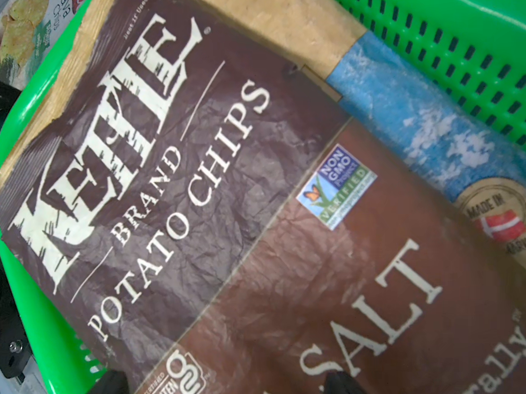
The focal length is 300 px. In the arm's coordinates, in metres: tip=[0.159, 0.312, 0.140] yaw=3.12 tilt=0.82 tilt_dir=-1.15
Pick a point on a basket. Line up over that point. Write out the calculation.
Basket: at (524, 48)
Where the gripper would land: (253, 370)
Offset right in the picture ≈ 0.107 m
Offset up in the picture ≈ 0.112 m
Picture right, in the arm's axes = (cos(yaw), sin(yaw)) = (cos(3.12), sin(3.12)) = (-1.000, 0.022)
Picture up, in the arm's axes = (-sin(yaw), cos(yaw)) = (-0.022, -1.000)
Move = offset right * picture right + offset up * picture up = 0.107 * (-1.000, 0.022) + 0.112 * (-0.022, -1.000) = (-0.109, -0.110) m
Goal = tip + move = (0.159, 0.312) + (-0.109, -0.110) = (0.050, 0.202) m
Length of the move = sqrt((-0.109)^2 + (-0.110)^2) = 0.155 m
Already lined up (within 0.02 m)? 0.155 >= 0.02, so no
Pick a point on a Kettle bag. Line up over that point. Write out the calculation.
Kettle bag: at (175, 234)
Where the gripper would land: (253, 370)
Offset right in the picture ≈ -0.033 m
Offset up in the picture ≈ 0.052 m
Picture right, in the arm's axes = (cos(yaw), sin(yaw)) = (cos(3.12), sin(3.12)) = (-1.000, 0.022)
Picture up, in the arm's axes = (-sin(yaw), cos(yaw)) = (-0.022, -1.000)
Move = offset right * picture right + offset up * picture up = -0.033 * (-1.000, 0.022) + 0.052 * (-0.022, -1.000) = (0.032, -0.053) m
Goal = tip + move = (0.159, 0.312) + (0.032, -0.053) = (0.191, 0.259) m
Length of the move = sqrt(0.032^2 + (-0.053)^2) = 0.062 m
Already lined up (within 0.02 m)? 0.062 >= 0.02, so no
